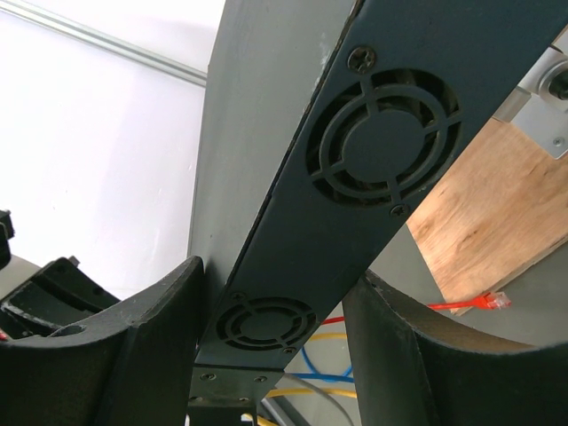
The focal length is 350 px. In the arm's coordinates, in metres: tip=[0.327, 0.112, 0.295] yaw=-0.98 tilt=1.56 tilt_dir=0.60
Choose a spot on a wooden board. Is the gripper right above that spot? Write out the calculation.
Wooden board: pixel (493, 216)
Spot straight below the gripper: (275, 263)
Error right in the image: about -0.027 m, after correcting for the viewing angle (in raw pixels, the point is right of the landing spot)
Error up in the image: about 0.145 m
Image right, in the arm's axes = (cos(yaw), sin(yaw)) = (cos(-0.98), sin(-0.98)) = (0.557, -0.830)
Image up, in the arm's axes = (-sin(yaw), cos(yaw)) = (0.830, 0.557)
Move = error right * image right + error up * image up = -0.027 * (0.557, -0.830) + 0.145 * (0.830, 0.557) = (0.105, 0.103) m
Goal = tip + move = (0.327, 0.112) + (0.105, 0.103) = (0.432, 0.215) m
Length of the move = sqrt(0.105^2 + 0.103^2) = 0.147 m
Lined up (within 0.02 m)? 0.147 >= 0.02, so no
